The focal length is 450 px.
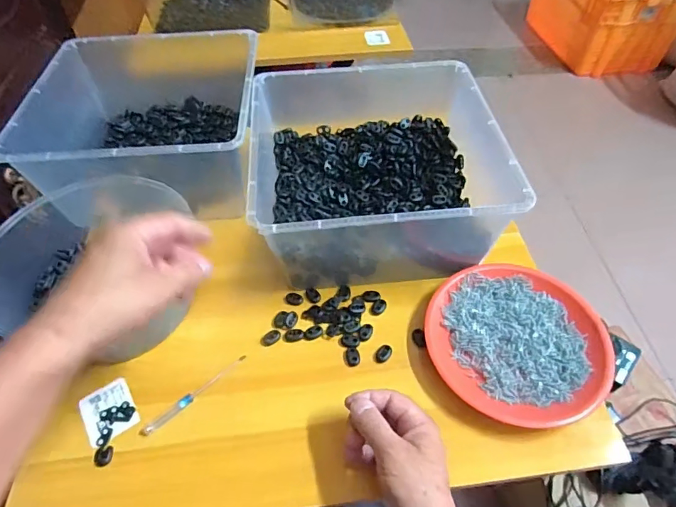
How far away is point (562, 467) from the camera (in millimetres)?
456

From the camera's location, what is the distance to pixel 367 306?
1.810 ft

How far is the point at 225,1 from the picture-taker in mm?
1077

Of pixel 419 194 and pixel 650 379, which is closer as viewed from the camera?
pixel 419 194

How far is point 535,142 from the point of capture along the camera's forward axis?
76.82 inches

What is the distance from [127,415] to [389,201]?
1.332 ft

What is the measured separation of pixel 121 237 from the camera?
12.66 inches

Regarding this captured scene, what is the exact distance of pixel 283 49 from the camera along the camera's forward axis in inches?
39.71

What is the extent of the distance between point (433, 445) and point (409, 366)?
12.3cm

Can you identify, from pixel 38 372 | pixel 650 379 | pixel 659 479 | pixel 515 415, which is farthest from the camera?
pixel 650 379

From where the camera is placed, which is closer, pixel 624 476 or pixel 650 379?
pixel 624 476

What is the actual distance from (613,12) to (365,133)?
5.036 feet

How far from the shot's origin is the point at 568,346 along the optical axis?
49.8cm

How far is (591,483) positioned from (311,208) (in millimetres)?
566

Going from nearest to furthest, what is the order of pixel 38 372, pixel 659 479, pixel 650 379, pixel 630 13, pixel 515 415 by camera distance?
1. pixel 38 372
2. pixel 515 415
3. pixel 659 479
4. pixel 650 379
5. pixel 630 13

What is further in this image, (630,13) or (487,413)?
(630,13)

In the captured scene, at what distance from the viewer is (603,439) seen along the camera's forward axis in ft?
1.48

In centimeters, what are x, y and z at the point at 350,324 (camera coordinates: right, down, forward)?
(1.5, 8.4, 53.4)

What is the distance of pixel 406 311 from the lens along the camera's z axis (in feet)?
1.79

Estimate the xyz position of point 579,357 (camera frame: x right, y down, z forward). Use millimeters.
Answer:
(263, 113, 489)

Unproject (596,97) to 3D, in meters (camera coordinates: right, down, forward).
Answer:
(1.032, -0.622, 1.790)

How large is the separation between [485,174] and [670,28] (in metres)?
1.79

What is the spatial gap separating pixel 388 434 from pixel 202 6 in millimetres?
1048
